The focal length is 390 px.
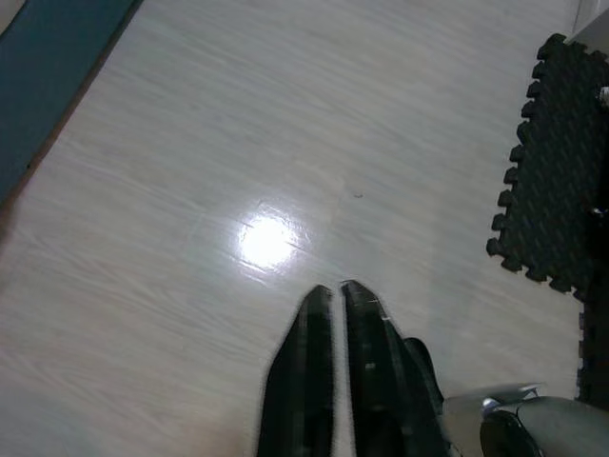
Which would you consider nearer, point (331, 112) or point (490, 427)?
point (490, 427)

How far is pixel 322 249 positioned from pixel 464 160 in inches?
15.49

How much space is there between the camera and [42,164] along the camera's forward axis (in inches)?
29.31

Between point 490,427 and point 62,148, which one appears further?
point 62,148

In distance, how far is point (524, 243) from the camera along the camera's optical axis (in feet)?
2.737

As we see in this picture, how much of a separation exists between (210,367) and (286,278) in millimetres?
214

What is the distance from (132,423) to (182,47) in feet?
2.494

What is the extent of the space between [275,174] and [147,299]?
344 millimetres

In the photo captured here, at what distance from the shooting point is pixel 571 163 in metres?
0.897

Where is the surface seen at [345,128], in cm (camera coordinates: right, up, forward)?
(8.3, 21.6, 84.4)

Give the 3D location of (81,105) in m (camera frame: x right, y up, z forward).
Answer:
(-0.463, 0.248, 0.783)

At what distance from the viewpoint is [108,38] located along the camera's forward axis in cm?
74.3

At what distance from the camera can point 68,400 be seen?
669mm

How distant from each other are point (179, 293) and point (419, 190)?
0.537 meters

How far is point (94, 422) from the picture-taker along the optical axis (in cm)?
66.7

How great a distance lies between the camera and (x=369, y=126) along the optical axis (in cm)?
85.7

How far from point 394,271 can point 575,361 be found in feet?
1.406

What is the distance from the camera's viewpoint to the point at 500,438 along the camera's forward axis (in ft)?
1.198

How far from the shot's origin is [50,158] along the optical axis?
0.750 m

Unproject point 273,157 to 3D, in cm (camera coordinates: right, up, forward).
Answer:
(-7.1, 14.4, 80.2)
